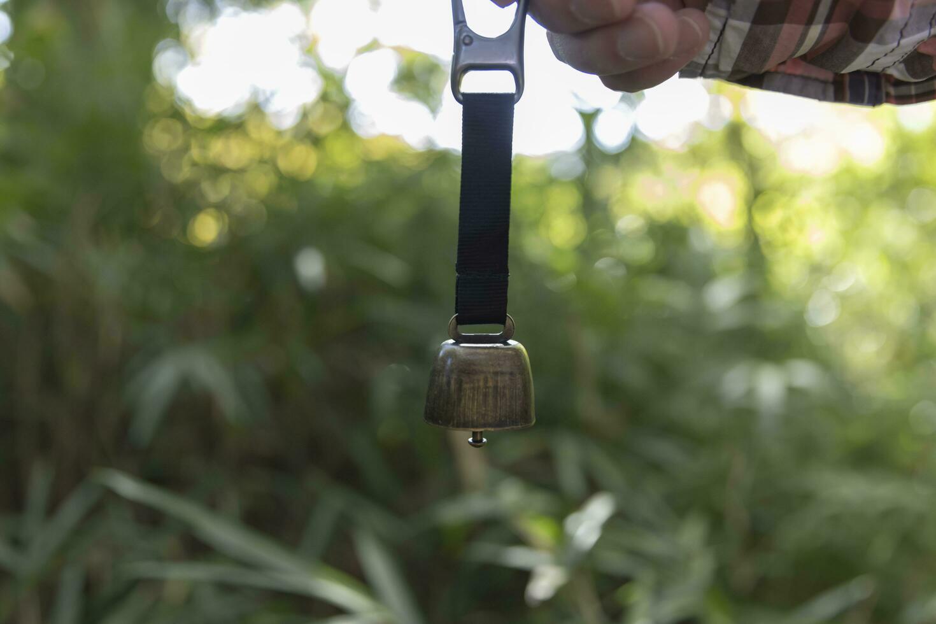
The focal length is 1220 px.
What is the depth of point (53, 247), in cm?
114.6
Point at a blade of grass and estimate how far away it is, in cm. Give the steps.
Pixel: (243, 542)
Edges: (97, 472), (378, 607)
Span in the image = sqrt((378 - 97)^2 + (607 - 472)^2) = 312 px
Actual span: about 24.7 cm
Depth = focal length * actual span / span in the image = 1220 * 24.7 / 312 = 96.6 cm
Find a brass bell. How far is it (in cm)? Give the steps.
Pixel: (480, 384)
Edges: (460, 428), (509, 315)
Span in the image = sqrt((509 - 460)^2 + (428 - 315)^2) = 123 px
Actual span: about 5.0 cm
Depth = focal length * actual span / span in the image = 1220 * 5.0 / 123 = 49.6 cm
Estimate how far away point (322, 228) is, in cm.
121.6
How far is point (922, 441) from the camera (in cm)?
130.0
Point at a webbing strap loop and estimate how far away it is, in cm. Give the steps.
Pixel: (485, 209)
Edges: (479, 323), (489, 95)
Span in the image = sqrt((489 - 479)^2 + (323 - 95)^2) = 228 px
Actual span: about 8.9 cm
Depth = focal length * actual span / span in the image = 1220 * 8.9 / 228 = 47.6 cm
